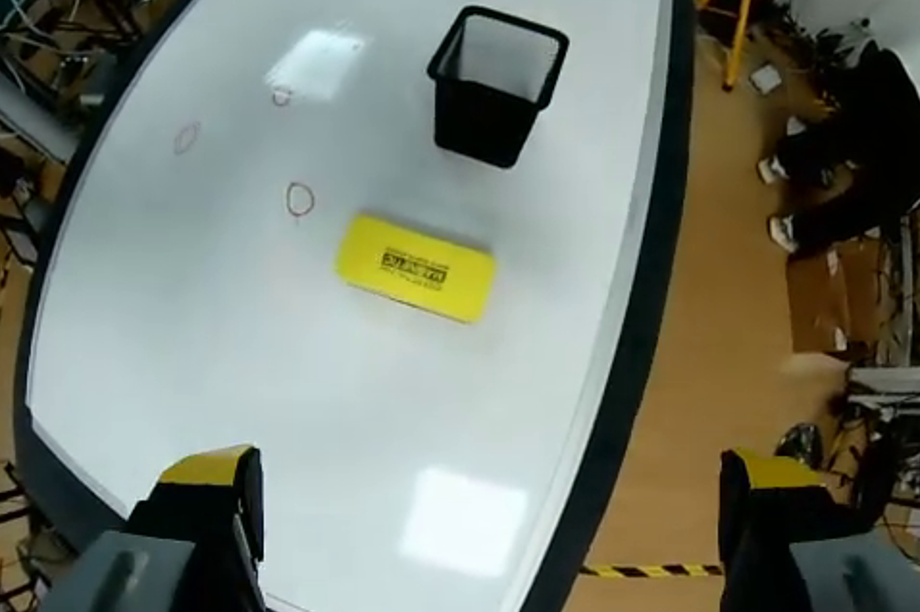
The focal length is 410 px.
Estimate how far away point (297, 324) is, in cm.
28.4
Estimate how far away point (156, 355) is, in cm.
26.0
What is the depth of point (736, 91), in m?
1.375
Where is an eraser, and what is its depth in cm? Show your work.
Position in the image: (416, 266)
Edge pixels: (341, 244), (489, 291)
Span in the image = √((489 - 341)² + (291 - 244)²) = 155 px
True span ≈ 11.0 cm
Distance = focal length · true span / span in the image = 410 · 11.0 / 155 = 29.1 cm
